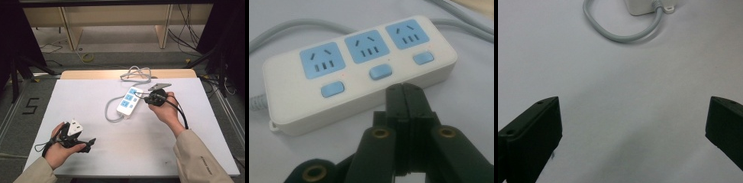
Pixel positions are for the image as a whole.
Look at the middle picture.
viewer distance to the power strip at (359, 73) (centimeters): 17.4
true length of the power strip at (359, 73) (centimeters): 16.7
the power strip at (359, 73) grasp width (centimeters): 7.4
